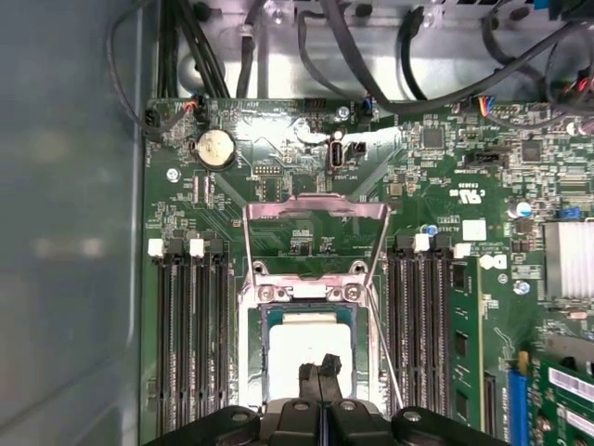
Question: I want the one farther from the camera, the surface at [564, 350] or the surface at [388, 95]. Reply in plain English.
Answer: Seen from the camera, of the surface at [564, 350] and the surface at [388, 95] the further one is the surface at [388, 95].

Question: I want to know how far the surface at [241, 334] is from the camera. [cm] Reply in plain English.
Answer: Relative to the camera, the surface at [241, 334] sits at a depth of 19.8 centimetres.

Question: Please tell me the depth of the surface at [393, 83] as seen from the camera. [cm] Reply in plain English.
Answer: From where the picture was taken, the surface at [393, 83] is about 22.5 centimetres away.

